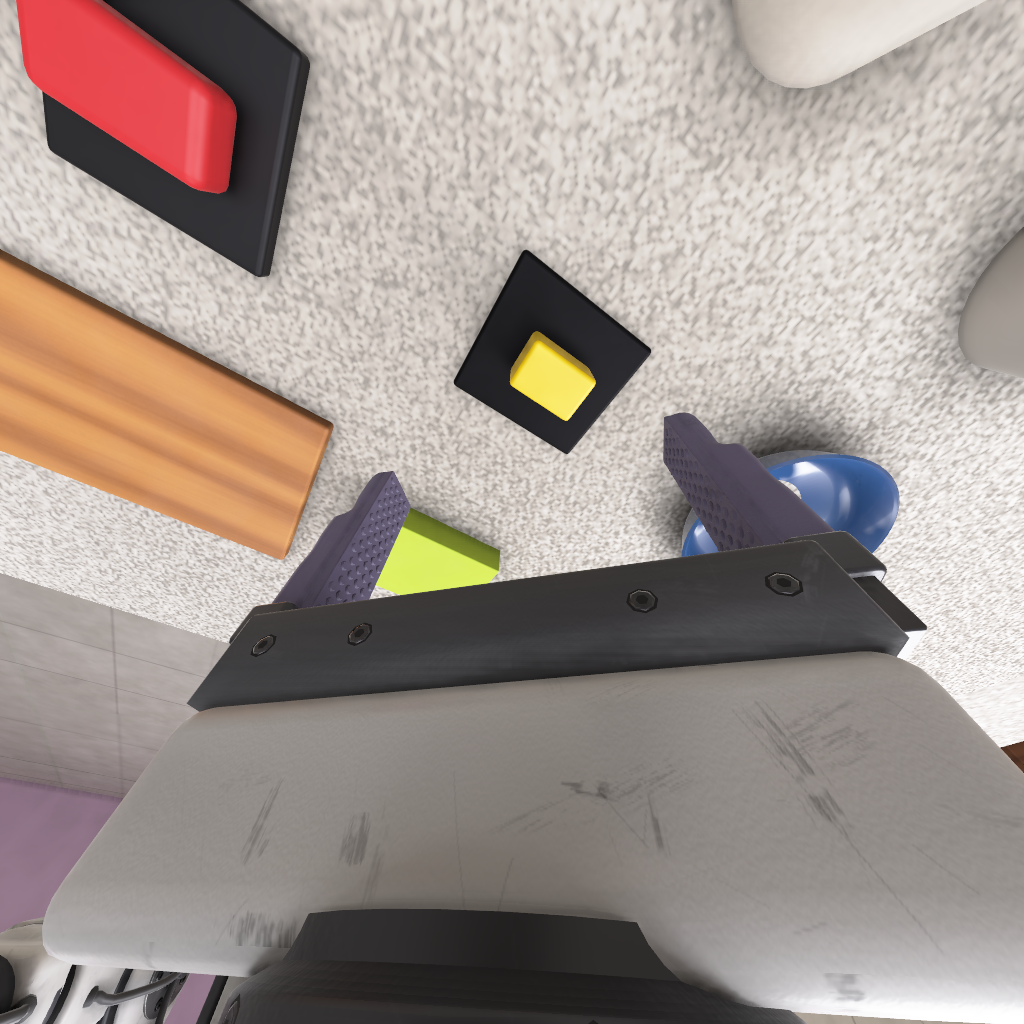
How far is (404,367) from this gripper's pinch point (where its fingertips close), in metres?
0.14

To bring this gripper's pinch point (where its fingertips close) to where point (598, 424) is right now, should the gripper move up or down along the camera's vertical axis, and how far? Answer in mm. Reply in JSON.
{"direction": "up", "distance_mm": 45}

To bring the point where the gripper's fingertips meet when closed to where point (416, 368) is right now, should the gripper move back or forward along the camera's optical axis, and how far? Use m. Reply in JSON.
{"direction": "forward", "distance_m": 0.092}

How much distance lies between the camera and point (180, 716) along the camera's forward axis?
2.29 m

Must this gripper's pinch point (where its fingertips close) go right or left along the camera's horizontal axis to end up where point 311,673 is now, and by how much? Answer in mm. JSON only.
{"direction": "left", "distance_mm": 40}

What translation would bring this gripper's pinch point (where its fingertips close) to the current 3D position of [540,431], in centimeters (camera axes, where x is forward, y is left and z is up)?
(11.3, -1.5, 4.0)

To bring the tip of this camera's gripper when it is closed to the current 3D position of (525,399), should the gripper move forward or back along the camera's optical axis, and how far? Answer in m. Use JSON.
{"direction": "forward", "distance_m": 0.099}

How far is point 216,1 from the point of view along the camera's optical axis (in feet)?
0.49

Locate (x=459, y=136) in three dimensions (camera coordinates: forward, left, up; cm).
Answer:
(17.8, 2.6, 18.5)

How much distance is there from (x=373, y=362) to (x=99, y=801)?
5.42 metres

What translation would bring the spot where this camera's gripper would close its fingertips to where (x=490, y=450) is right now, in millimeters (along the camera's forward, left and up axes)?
(127, 22, 28)

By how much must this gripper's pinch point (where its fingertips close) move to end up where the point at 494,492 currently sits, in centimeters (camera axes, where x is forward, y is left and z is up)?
(15.0, 2.0, -0.3)

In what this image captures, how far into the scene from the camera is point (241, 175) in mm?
180

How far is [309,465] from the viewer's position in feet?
0.92

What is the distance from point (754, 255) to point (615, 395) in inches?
4.02

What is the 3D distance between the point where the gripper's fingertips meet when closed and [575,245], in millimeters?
143

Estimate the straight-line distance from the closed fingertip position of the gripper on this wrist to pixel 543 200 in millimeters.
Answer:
152

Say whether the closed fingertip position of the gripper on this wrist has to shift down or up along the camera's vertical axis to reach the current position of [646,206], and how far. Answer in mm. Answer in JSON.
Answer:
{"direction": "up", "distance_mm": 143}

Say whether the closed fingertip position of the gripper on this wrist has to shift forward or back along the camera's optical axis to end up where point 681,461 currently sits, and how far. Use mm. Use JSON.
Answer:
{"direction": "back", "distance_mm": 29}

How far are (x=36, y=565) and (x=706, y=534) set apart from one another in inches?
26.02
